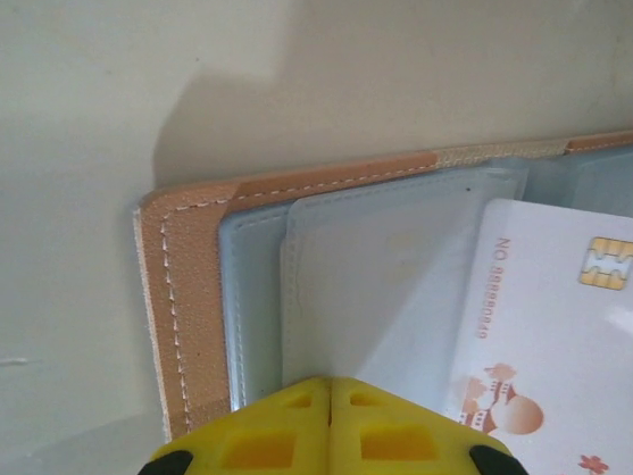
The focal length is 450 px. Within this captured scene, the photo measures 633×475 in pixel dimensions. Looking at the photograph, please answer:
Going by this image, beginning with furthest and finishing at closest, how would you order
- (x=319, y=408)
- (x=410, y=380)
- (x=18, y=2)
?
(x=410, y=380) → (x=319, y=408) → (x=18, y=2)

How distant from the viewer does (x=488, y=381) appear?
0.112 m

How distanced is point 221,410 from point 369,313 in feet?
0.114

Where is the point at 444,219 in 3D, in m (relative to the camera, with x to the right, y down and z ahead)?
(0.028, -0.004, 0.095)

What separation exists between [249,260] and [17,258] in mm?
32

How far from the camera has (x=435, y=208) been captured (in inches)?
3.65

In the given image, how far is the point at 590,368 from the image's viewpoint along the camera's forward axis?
97 mm

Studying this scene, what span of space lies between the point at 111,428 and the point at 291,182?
0.054 metres

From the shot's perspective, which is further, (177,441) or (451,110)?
(451,110)

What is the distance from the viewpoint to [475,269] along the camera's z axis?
0.350ft

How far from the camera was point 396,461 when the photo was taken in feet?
0.199

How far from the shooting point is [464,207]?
0.320 ft

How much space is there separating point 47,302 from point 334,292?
0.048 meters

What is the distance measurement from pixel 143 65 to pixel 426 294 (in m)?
0.073

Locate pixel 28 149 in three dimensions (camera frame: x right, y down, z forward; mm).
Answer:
(-36, -11, 56)

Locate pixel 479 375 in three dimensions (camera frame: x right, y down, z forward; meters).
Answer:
(0.042, 0.035, 0.113)

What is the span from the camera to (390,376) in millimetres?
105

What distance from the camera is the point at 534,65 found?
96 millimetres

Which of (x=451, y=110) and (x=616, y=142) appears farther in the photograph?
(x=616, y=142)

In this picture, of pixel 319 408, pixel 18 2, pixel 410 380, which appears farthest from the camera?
pixel 410 380

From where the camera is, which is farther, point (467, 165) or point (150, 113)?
point (467, 165)

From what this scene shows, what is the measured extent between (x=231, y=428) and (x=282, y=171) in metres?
0.042

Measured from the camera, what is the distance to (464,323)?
0.368 feet
